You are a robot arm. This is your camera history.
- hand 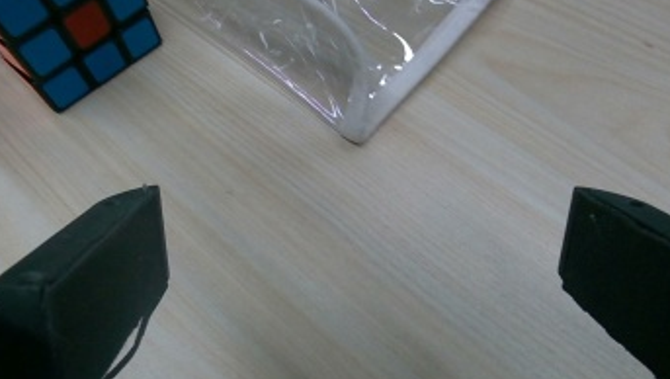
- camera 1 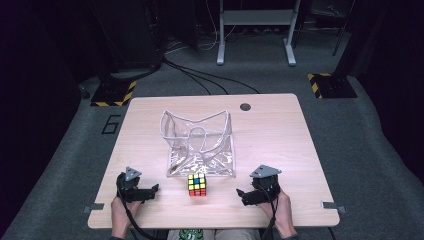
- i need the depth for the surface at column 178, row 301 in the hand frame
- 0.138 m
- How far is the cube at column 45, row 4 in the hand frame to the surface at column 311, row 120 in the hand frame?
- 0.103 m
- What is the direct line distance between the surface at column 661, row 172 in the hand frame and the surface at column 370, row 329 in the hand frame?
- 0.126 m
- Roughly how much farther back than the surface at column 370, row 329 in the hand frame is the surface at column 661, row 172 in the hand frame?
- 0.028 m
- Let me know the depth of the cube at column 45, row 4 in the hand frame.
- 0.141 m
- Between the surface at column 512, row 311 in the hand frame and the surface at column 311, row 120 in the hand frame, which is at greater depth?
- The surface at column 311, row 120 in the hand frame
